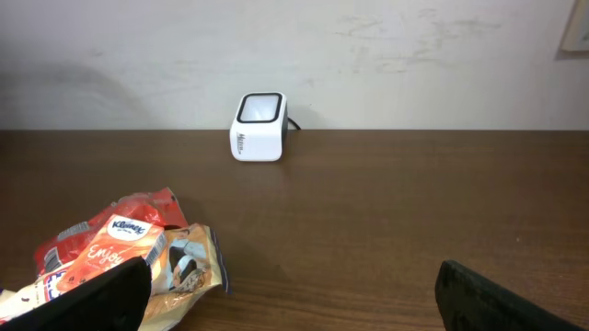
Should someone push the glossy red plastic snack packet at 152,208 rightward, as the camera sees it, to bring it within the gripper's reach?
A) no B) yes
B) yes
Seen from the camera, would moving rightward make the gripper's sideways miss of the glossy red plastic snack packet at 152,208 worse?
A) yes B) no
A) yes
In a horizontally flipped print of this photo, which half, right or left, should you tell a friend to check for the orange pack at 130,238?
A) right B) left
A) right
